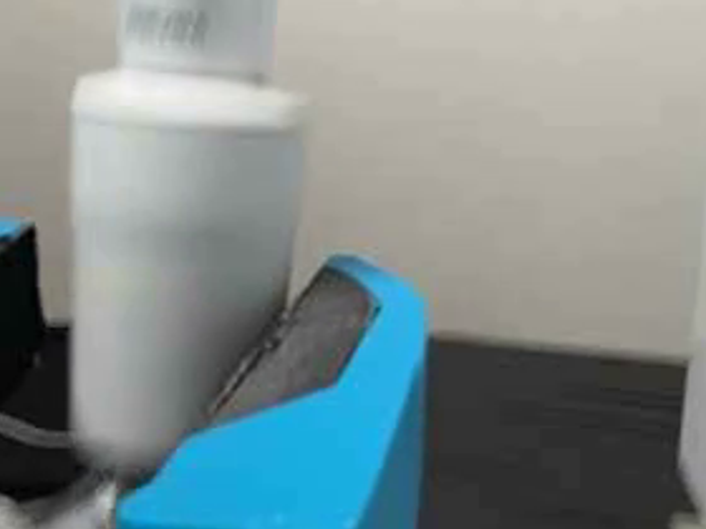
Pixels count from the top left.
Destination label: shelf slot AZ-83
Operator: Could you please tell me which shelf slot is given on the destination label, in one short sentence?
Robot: The destination label gives shelf slot AZ-83.
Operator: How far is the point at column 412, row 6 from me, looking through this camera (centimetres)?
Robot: The point at column 412, row 6 lies at roughly 86.0 centimeters from the camera.
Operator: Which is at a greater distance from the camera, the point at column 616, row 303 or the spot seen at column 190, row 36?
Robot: Out of the point at column 616, row 303 and the spot seen at column 190, row 36, the one further from the camera is the point at column 616, row 303.
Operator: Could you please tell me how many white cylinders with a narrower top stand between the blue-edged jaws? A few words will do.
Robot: Just one
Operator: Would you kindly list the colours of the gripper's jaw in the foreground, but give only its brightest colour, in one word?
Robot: Blue
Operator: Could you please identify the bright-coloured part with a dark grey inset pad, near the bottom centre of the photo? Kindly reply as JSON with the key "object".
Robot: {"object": "gripper finger"}
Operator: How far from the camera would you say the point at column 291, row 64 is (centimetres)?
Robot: The point at column 291, row 64 appears at a camera distance of 91.6 centimeters.
